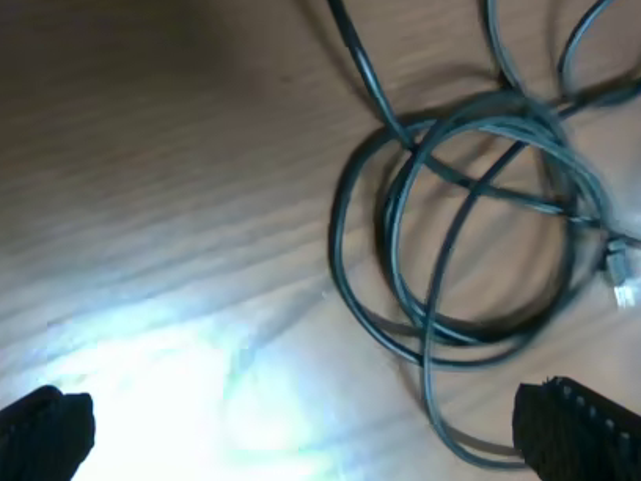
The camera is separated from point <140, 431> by 18.3 centimeters.
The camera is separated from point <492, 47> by 21.8 centimeters.
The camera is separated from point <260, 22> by 17.9 centimeters.
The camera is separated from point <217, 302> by 18.7 centimeters.
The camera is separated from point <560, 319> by 25.6 centimeters.
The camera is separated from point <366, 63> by 18.8 centimeters.
